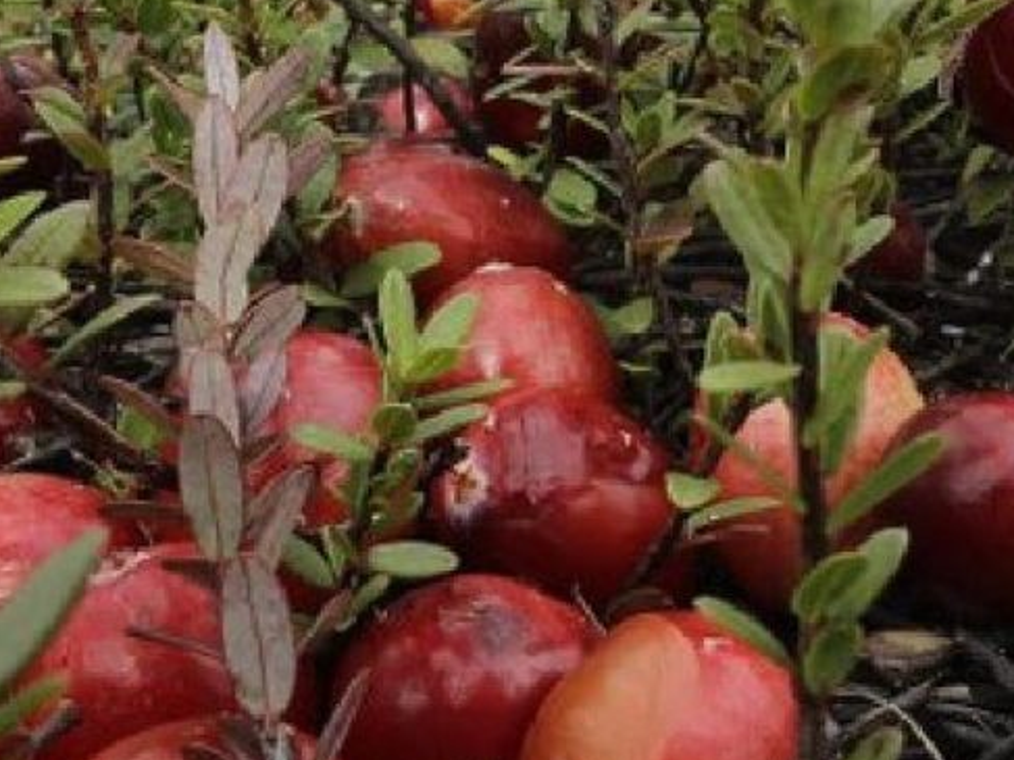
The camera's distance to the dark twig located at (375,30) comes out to 13.2 in.
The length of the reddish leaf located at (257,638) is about 0.4 in.
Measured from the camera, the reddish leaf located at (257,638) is 9.3 in away.
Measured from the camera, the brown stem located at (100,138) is 12.1 in away.
